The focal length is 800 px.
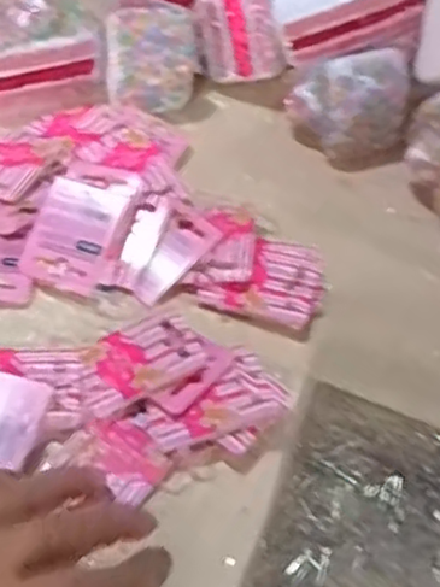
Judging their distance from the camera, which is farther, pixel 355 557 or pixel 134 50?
pixel 134 50

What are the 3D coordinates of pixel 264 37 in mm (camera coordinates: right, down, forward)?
(30, -173, 535)

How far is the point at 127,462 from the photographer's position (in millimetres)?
390

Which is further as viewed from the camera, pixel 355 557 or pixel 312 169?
pixel 312 169

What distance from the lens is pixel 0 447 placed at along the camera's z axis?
0.379 metres

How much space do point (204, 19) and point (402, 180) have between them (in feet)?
0.567

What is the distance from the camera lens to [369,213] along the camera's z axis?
0.523 meters

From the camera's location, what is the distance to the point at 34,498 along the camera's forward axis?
1.089 ft

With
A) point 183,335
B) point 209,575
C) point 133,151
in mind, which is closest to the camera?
point 209,575

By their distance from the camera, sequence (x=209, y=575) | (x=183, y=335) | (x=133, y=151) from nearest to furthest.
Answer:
(x=209, y=575)
(x=183, y=335)
(x=133, y=151)

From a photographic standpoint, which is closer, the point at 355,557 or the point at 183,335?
the point at 355,557

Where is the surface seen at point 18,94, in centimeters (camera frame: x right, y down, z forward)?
(-13.7, -13.6, 53.0)

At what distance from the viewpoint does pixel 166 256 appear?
463 mm

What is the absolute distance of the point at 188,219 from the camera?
0.476 meters

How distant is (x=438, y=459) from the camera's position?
16.04 inches

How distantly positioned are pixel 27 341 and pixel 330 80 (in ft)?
0.824

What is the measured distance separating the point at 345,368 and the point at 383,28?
0.234 meters

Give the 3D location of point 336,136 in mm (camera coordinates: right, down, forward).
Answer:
(76, -102, 520)

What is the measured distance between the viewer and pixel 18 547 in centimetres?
30.5

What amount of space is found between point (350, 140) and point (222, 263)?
0.133 m

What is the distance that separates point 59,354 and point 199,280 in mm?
91

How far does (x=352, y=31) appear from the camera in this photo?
1.721 ft

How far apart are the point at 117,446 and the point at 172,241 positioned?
0.130m
